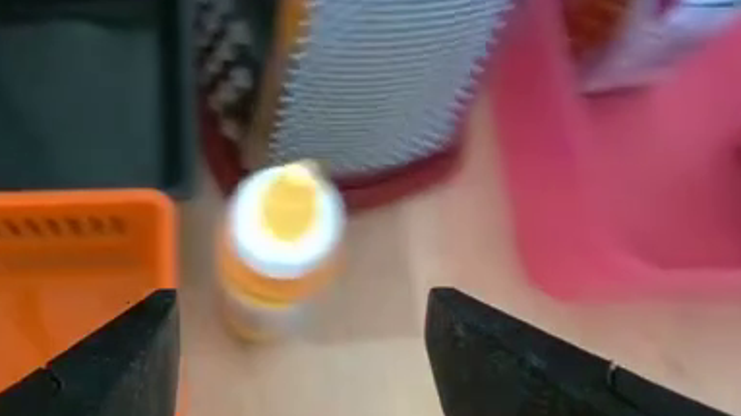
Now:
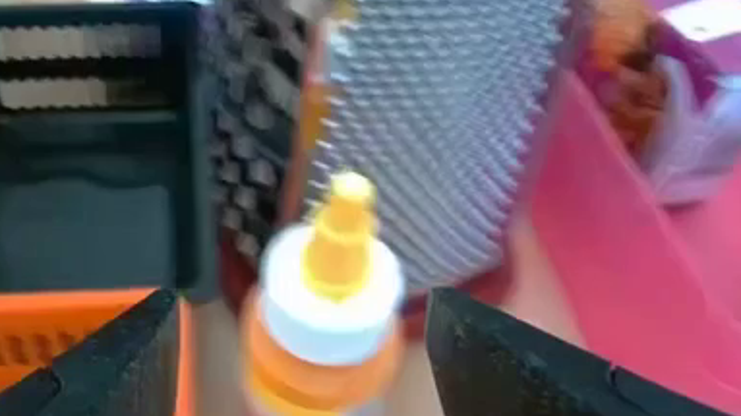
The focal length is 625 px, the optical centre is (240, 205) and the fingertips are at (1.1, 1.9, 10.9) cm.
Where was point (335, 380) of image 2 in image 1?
[287, 286]
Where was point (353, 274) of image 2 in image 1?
[300, 226]
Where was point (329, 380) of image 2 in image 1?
[282, 286]
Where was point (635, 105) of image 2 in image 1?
out of view
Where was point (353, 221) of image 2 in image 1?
[306, 193]
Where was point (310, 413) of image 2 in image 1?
[267, 302]
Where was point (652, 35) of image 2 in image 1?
out of view
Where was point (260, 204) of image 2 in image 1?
[240, 98]
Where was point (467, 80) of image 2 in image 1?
out of view
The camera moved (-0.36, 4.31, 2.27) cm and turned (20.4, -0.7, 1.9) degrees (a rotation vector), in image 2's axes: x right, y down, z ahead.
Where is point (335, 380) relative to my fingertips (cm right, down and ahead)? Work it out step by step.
Match in image 1: (287, 286)
Lens distortion: small
With the camera's turn undone = (287, 286) rotated by (-20.4, 0.7, -1.9) degrees = (308, 532)
Parallax in y = 532 - 380 = 152 px
Pixels from centre = 532 - 205 = 327 px
Depth = (focal length * move down - pixels from centre * move ahead) / parallax = (625 * 4.31 - 327 * 2.27) / 152 = (2693.75 - 742.29) / 152 = 1951.46 / 152 = 12.8 cm
Right of the camera = (x - centre x) * depth / focal length = (335 - 240) * 12.8 / 625 = 1.9 cm
Down from the camera = (y - centre y) * depth / focal length = (380 - 205) * 12.8 / 625 = 3.6 cm
From the fingertips = (right, down, depth) - fingertips = (1.9, 3.6, 12.8) - (1.1, 1.9, 10.9) = (0.8, 1.7, 1.9) cm
Between the fingers? no
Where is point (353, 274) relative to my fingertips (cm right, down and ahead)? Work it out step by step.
Match in image 1: (300, 226)
Lens distortion: small
With the camera's turn undone = (300, 226) rotated by (-20.4, 0.7, -1.9) degrees = (318, 459)
Parallax in y = 459 - 274 = 185 px
Pixels from centre = 459 - 205 = 254 px
Depth = (focal length * move down - pixels from centre * move ahead) / parallax = (625 * 4.31 - 254 * 2.27) / 185 = (2693.75 - 576.58) / 185 = 2117.17 / 185 = 11.4 cm
Right of the camera = (x - centre x) * depth / focal length = (353 - 240) * 11.4 / 625 = 2.1 cm
Down from the camera = (y - centre y) * depth / focal length = (274 - 205) * 11.4 / 625 = 1.3 cm
From the fingertips = (right, down, depth) - fingertips = (2.1, 1.3, 11.4) - (1.1, 1.9, 10.9) = (1.0, -0.6, 0.5) cm
Between the fingers? maybe
